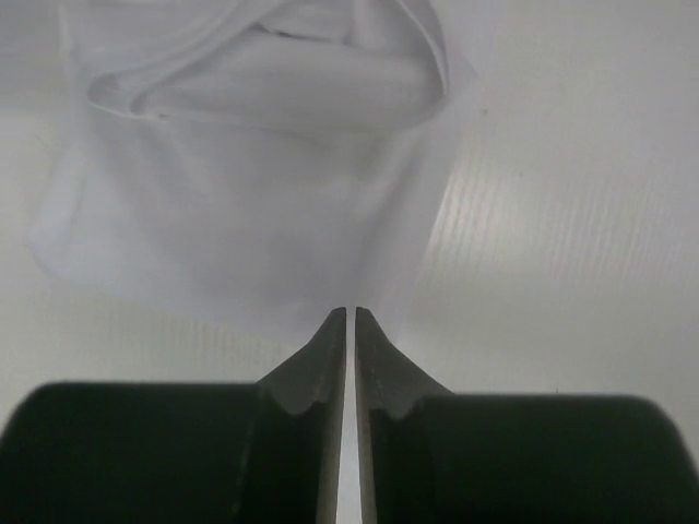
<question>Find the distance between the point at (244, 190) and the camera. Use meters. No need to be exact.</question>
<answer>0.22</answer>
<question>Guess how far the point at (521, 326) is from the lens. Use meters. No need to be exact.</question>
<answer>0.23</answer>
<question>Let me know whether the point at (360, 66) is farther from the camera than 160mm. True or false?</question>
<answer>True.</answer>
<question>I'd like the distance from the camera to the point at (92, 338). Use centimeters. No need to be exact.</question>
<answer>24</answer>
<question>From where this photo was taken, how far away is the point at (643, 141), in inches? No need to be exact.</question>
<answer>9</answer>
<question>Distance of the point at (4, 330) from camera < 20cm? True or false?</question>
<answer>False.</answer>
